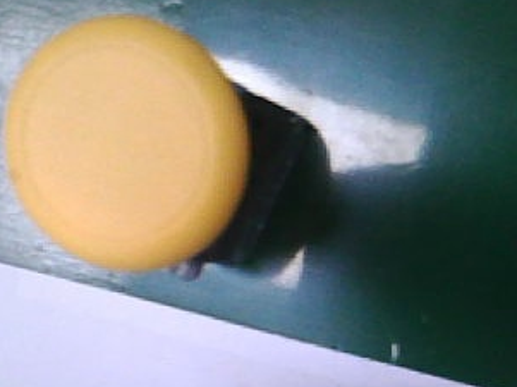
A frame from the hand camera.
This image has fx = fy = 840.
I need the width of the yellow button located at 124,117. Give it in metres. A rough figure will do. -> 0.03 m
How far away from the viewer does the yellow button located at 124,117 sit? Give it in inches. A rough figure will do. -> 4 in
